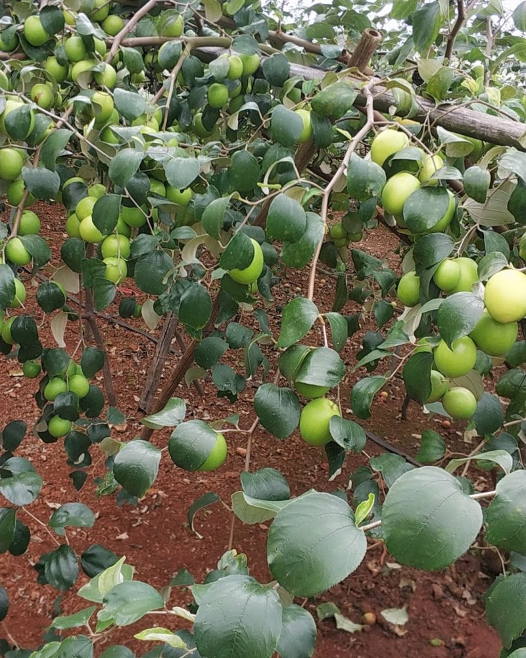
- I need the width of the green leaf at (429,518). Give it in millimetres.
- about 72 millimetres
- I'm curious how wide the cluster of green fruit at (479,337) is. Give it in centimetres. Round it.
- about 11 centimetres
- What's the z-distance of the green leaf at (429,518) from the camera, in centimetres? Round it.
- about 55 centimetres
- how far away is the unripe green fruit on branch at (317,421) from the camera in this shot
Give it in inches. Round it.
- about 30 inches
